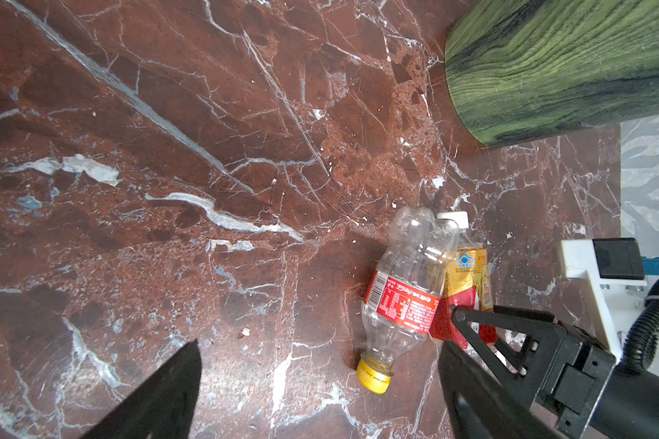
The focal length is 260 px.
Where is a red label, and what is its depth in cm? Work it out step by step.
Pixel: (408, 305)
Endpoints: (393, 321), (409, 286)
Apparent size = √((409 - 393)² + (321 - 286)²) = 38 px
Actual size ≈ 3.1 cm
Distance = focal length · actual size / apparent size = 260 · 3.1 / 38 = 21.2 cm
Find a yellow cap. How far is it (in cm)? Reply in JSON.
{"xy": [374, 379], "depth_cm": 23.3}
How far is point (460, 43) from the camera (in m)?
0.329
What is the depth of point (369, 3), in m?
0.300
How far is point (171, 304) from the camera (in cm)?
19.3
